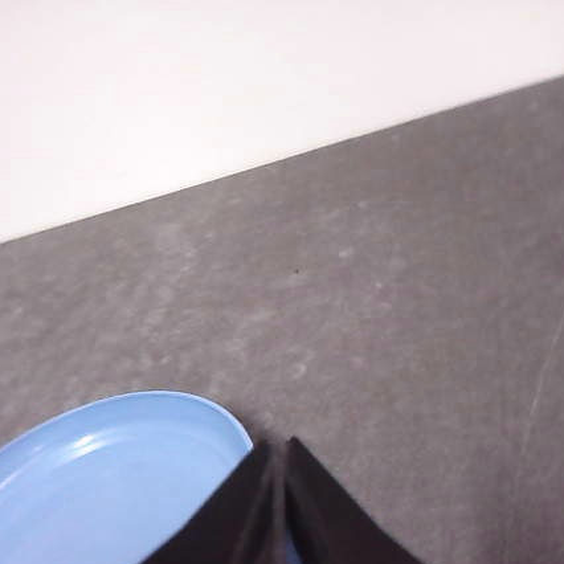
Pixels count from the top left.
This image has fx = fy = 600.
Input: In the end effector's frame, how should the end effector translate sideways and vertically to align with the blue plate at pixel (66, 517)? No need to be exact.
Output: 111 millimetres to the left, then 143 millimetres down.
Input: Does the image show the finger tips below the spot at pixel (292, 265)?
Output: Yes.
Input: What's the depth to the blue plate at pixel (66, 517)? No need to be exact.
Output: ~319 millimetres.
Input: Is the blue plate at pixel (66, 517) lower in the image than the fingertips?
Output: Yes.
